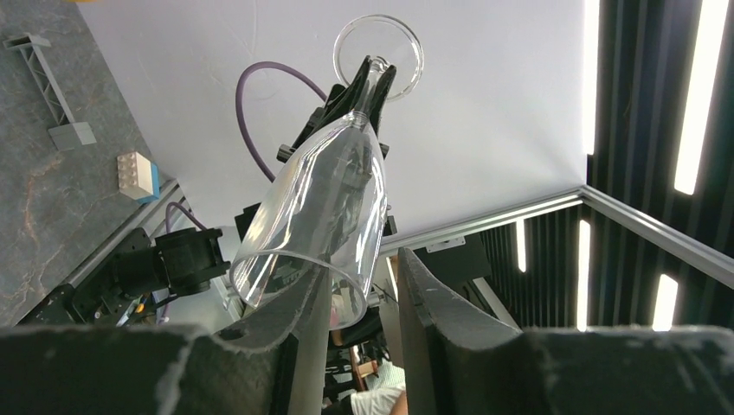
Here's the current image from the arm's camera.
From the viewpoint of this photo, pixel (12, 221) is 15.2in away.
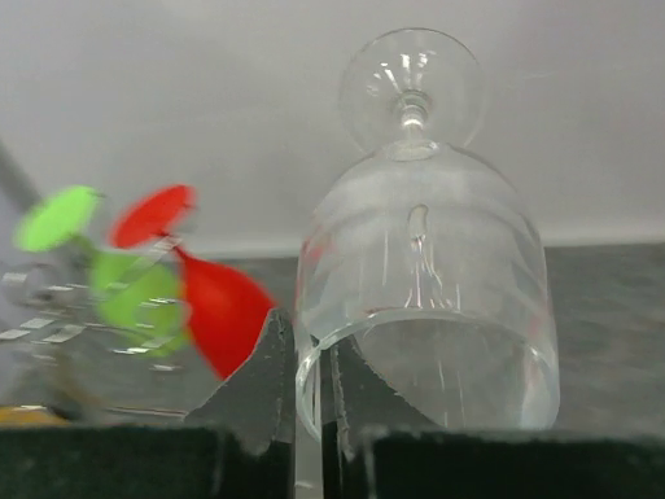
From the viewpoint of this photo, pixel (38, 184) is 37.2in away.
